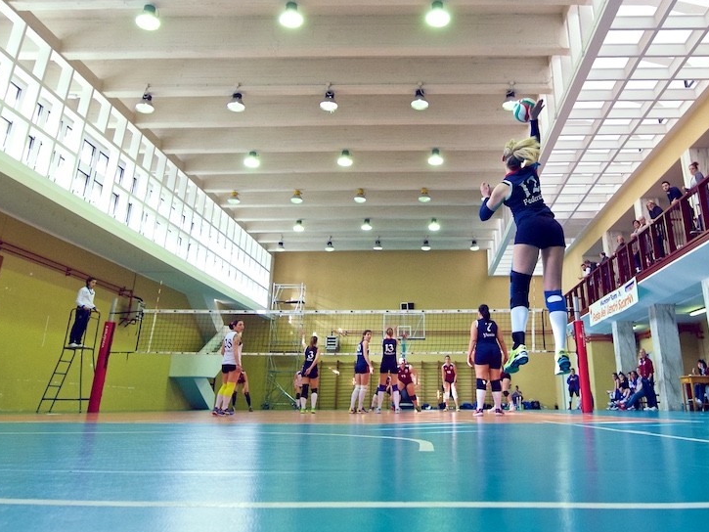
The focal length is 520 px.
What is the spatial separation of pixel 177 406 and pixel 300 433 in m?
16.9

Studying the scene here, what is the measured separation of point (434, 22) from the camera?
923 cm

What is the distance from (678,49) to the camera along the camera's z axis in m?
9.67

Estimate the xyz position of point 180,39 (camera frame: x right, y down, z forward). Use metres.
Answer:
(-3.54, -4.68, 10.93)

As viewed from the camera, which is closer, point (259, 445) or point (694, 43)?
point (259, 445)

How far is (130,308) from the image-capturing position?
1659cm

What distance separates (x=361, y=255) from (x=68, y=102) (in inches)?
555

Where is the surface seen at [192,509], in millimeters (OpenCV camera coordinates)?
(-344, 525, 1173)

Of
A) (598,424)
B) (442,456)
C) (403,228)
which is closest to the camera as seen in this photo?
(442,456)

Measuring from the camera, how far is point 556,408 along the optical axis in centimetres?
2094

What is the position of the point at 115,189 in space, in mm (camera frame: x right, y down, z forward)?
(-6171, -2029, 14155)

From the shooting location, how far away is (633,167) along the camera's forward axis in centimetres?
1490

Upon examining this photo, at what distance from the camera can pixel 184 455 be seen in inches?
93.8

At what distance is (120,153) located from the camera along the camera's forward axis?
1410cm

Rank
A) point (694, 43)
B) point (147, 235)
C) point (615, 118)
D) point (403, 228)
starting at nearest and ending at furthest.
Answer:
point (694, 43)
point (615, 118)
point (147, 235)
point (403, 228)

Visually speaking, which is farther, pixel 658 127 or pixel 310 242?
pixel 310 242

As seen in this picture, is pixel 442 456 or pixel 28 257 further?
pixel 28 257

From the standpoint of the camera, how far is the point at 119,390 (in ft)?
52.0

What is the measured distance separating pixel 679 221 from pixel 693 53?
518 centimetres

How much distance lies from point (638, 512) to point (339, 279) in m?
23.4

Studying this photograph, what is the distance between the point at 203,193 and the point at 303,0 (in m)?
10.3

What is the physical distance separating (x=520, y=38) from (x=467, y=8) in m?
1.21

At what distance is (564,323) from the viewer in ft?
12.2
